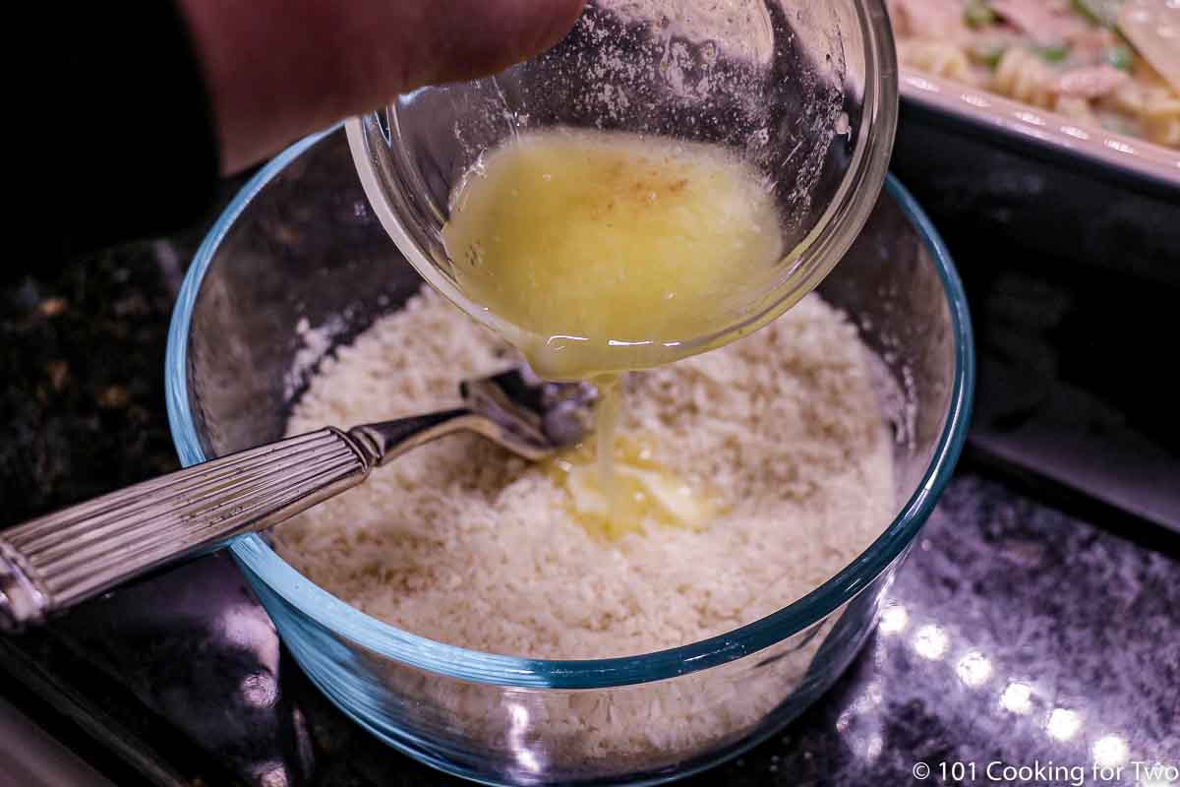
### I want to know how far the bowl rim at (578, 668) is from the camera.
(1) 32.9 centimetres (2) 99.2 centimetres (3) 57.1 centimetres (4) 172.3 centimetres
1

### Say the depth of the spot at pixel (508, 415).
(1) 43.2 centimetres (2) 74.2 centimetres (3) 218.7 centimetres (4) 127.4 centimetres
1

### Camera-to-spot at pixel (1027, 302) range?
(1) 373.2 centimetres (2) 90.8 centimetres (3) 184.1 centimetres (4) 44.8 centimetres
4

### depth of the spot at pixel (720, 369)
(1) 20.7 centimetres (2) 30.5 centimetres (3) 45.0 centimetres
3

